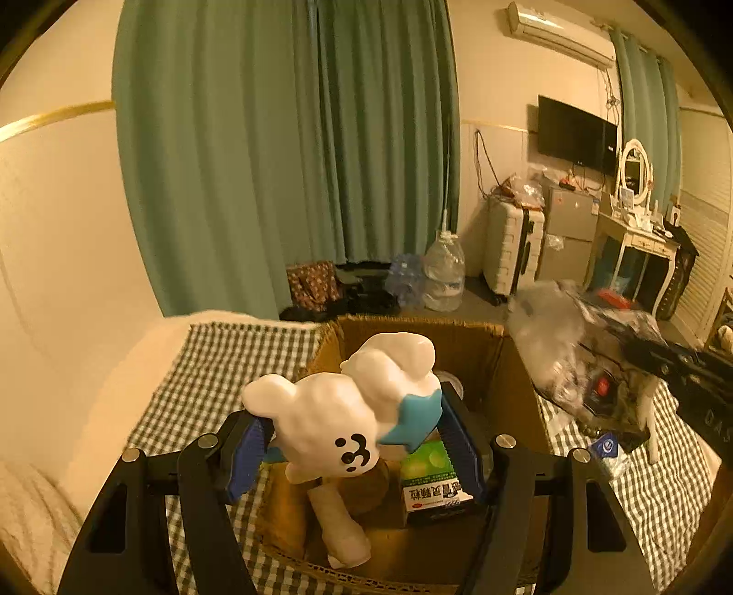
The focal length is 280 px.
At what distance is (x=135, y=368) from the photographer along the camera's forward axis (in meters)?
0.433

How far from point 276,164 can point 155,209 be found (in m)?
0.771

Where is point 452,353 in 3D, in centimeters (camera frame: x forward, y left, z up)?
(32.3, -11.7, -4.8)

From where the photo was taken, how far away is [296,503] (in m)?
0.207

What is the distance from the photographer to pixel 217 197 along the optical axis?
78.3cm

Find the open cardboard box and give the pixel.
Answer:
(412,326)

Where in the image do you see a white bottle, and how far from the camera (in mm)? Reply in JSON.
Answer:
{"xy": [339, 521], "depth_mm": 218}

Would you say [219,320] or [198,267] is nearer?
[219,320]

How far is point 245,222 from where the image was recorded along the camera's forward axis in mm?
968

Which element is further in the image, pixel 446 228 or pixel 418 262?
pixel 446 228

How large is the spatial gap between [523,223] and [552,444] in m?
1.429

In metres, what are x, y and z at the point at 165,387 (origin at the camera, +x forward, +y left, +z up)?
(0.411, 0.343, -0.133)

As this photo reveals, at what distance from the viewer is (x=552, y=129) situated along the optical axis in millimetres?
1213

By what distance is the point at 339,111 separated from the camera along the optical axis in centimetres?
156.6

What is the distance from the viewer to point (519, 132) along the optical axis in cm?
136.0

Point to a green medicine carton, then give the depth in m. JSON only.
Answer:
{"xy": [433, 480], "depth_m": 0.224}

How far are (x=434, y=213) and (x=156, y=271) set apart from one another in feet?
5.762

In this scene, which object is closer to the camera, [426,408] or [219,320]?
[426,408]

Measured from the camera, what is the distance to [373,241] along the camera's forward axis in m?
2.088

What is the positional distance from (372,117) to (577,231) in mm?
1528

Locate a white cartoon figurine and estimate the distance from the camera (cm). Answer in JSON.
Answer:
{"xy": [348, 412], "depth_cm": 8.3}
